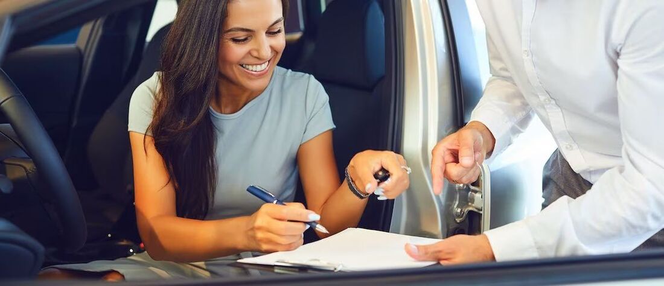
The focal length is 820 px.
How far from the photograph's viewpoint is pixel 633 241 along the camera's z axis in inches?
42.7

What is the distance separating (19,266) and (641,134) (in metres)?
0.76

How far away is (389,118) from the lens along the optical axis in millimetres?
1592

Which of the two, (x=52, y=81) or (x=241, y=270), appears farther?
(x=52, y=81)

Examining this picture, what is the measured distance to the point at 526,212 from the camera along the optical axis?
5.50 ft

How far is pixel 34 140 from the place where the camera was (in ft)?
3.59

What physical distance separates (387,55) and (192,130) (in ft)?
1.36

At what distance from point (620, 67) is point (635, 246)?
0.81ft

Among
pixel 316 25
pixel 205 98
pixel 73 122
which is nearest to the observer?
pixel 205 98

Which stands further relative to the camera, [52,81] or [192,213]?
[52,81]

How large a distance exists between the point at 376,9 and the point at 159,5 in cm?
73

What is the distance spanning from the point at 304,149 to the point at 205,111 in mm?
226

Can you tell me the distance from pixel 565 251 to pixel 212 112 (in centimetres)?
78

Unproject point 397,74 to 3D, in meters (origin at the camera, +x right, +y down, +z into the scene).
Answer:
(0.13, -0.14, 1.61)

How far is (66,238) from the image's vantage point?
1.17 meters

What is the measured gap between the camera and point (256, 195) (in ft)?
4.33

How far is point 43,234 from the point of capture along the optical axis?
118cm

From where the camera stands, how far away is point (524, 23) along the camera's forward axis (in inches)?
47.3

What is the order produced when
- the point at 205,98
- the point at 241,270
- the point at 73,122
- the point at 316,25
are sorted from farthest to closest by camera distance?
1. the point at 73,122
2. the point at 316,25
3. the point at 205,98
4. the point at 241,270

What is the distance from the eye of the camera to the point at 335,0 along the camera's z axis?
1.72 meters

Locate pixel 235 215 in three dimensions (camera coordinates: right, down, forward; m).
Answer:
(-0.19, 0.14, 1.61)

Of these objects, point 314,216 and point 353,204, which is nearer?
point 314,216

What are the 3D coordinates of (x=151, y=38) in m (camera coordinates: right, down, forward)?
(-0.47, -0.27, 2.13)
